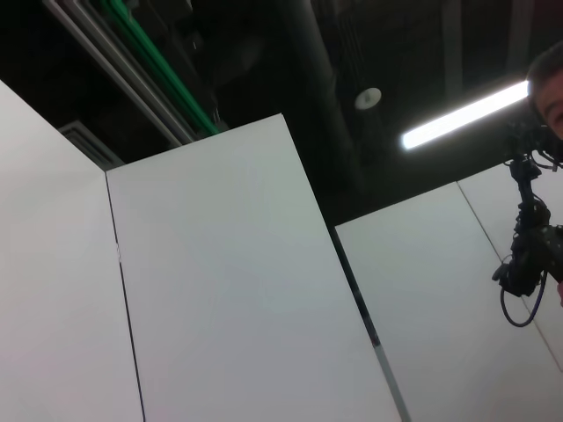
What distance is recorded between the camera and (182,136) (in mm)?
2750

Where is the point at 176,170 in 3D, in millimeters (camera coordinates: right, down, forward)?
(-204, -90, 1103)

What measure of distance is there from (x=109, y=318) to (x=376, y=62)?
131.73 inches

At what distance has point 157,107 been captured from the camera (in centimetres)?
253.3

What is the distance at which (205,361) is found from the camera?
3.016 ft

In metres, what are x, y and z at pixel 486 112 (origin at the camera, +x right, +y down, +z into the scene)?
(1.615, -0.779, 4.136)

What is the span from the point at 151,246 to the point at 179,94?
1668 mm

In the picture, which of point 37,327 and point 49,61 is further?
point 49,61

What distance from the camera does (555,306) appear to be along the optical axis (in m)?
1.447

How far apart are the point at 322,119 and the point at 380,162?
147.6 centimetres

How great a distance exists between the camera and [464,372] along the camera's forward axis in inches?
55.88

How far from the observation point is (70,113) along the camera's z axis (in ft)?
9.383

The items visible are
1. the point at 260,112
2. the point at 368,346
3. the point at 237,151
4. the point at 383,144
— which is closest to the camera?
the point at 368,346

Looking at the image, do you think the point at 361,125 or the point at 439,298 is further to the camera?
the point at 361,125

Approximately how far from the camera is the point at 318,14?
3281 millimetres

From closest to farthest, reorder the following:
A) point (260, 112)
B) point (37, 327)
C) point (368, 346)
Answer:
1. point (37, 327)
2. point (368, 346)
3. point (260, 112)

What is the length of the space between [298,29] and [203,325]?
227.1cm

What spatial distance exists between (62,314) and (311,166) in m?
3.995

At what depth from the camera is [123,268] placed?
102.0 cm

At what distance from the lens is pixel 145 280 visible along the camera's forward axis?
100.4 centimetres

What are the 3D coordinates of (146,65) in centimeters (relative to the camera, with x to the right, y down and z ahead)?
(-57.5, -66.1, 240.1)

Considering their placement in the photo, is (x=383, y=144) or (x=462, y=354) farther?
(x=383, y=144)

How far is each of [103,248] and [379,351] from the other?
878mm
